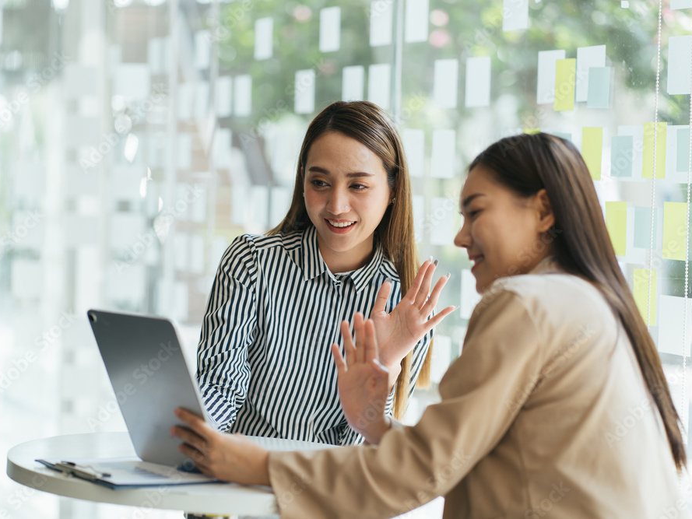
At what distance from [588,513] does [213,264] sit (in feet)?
8.14

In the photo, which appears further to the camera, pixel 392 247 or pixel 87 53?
pixel 87 53

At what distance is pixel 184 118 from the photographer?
3.28 m

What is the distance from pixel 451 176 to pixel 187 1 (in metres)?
1.47

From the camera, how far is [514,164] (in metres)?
1.16

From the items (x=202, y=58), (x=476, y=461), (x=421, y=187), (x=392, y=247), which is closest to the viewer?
(x=476, y=461)

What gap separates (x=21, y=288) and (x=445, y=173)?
1.75 m

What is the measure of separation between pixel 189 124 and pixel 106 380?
116 centimetres

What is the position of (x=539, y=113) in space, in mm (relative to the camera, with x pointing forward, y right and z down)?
(2366, 605, -457)

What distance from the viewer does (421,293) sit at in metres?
1.68

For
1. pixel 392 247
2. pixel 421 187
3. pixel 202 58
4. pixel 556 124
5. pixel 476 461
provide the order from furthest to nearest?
1. pixel 202 58
2. pixel 421 187
3. pixel 556 124
4. pixel 392 247
5. pixel 476 461

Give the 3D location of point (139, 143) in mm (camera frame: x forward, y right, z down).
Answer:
(3151, -869, -488)

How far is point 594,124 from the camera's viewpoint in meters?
2.17

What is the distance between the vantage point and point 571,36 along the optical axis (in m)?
2.30

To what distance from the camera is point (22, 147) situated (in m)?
2.97

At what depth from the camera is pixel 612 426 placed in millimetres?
1035

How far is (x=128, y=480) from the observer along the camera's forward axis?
114 cm

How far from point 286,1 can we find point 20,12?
108cm

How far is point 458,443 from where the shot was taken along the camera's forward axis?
3.41ft

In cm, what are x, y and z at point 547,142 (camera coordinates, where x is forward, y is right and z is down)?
(117, 31, -18)

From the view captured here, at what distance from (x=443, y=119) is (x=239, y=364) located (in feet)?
4.48

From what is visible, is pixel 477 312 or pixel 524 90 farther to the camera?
pixel 524 90
